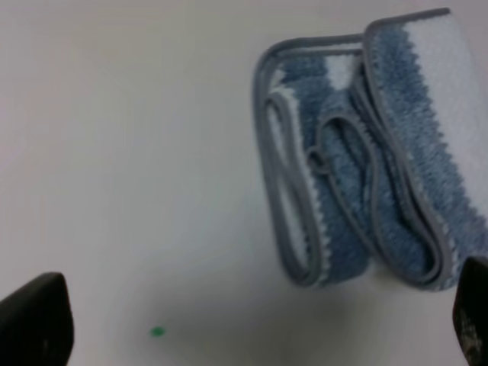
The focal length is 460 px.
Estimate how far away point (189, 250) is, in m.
0.309
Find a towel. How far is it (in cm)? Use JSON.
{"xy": [371, 122], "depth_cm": 30.5}
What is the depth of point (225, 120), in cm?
32.6
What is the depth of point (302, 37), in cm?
35.2
